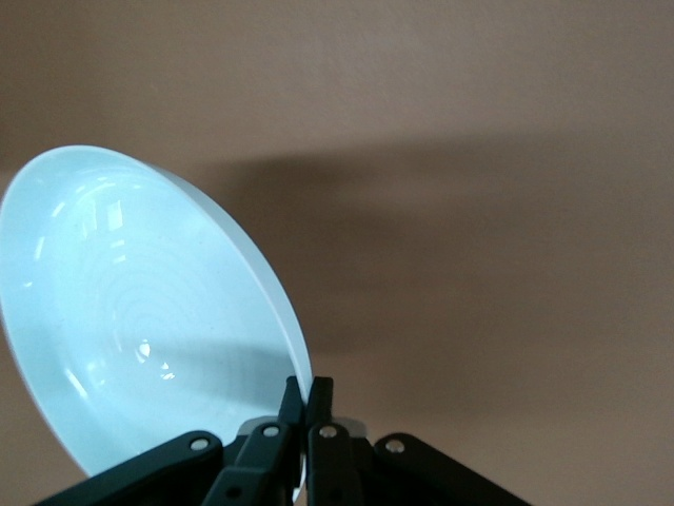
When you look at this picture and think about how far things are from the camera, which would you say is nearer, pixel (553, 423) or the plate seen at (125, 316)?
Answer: plate seen at (125, 316)
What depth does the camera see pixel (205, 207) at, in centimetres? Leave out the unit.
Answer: 15.4
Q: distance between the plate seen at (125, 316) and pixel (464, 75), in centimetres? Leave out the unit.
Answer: 29.5
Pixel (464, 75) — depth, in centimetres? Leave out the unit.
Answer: 32.2
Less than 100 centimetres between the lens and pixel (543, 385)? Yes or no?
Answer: Yes.
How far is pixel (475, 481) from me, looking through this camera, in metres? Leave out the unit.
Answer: 0.097
